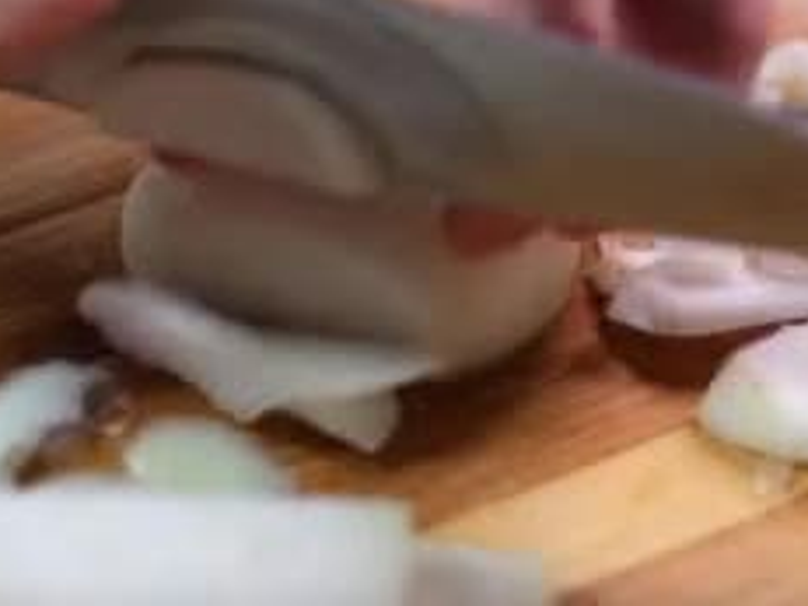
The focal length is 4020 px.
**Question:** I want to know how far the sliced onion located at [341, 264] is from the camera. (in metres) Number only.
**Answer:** 0.758

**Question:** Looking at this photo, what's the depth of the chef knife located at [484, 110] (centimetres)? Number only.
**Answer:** 70.2

